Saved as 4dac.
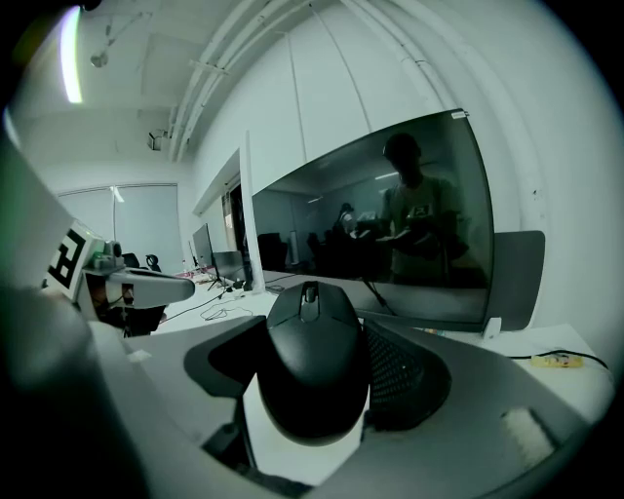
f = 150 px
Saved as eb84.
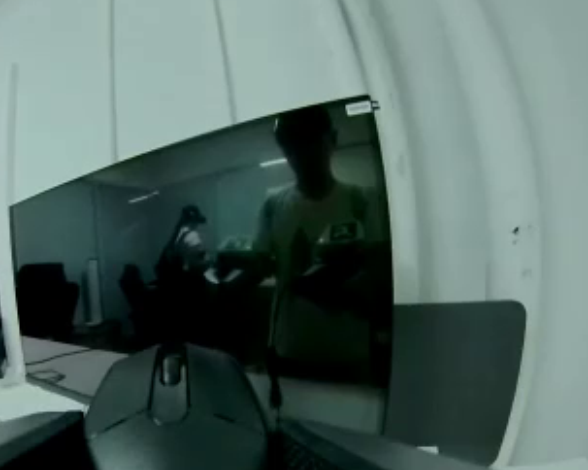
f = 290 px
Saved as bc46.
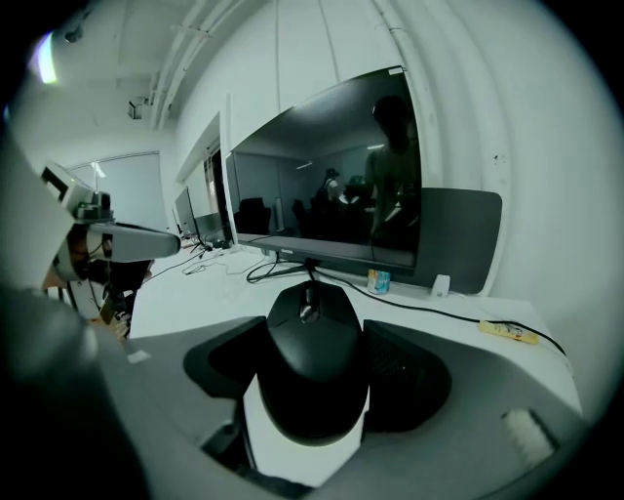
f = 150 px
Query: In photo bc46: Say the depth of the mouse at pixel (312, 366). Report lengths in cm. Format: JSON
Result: {"value_cm": 7.2}
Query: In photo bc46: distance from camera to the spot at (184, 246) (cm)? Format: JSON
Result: {"value_cm": 115.9}
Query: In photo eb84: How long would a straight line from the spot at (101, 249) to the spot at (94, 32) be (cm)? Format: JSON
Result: {"value_cm": 71.8}
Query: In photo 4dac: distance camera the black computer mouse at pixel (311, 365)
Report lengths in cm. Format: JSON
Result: {"value_cm": 7.4}
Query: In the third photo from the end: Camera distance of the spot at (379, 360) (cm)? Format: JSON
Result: {"value_cm": 7.8}
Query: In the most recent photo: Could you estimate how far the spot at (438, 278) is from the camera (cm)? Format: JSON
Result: {"value_cm": 28.4}
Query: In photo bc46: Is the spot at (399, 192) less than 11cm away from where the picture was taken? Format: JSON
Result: {"value": false}
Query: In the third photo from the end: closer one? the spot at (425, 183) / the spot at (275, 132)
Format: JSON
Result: {"value": "spot at (425, 183)"}
